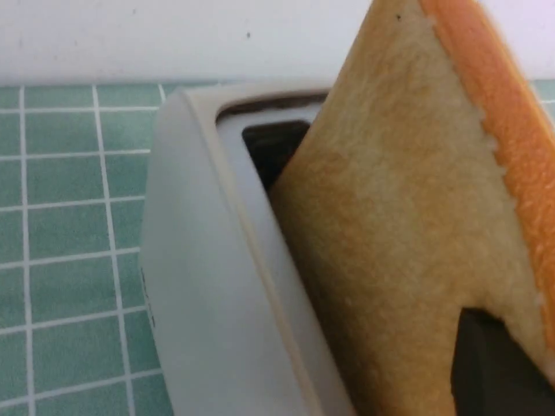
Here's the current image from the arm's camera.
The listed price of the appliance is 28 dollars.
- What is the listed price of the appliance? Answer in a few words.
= 28 dollars
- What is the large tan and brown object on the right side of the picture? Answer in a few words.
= A slice of bread
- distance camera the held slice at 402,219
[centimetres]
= 13.5
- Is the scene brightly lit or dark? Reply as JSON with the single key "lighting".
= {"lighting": "bright"}
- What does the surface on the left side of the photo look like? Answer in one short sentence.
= It is a green surface marked with a grid of pale lines.
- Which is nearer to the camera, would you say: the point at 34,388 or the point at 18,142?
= point at 34,388
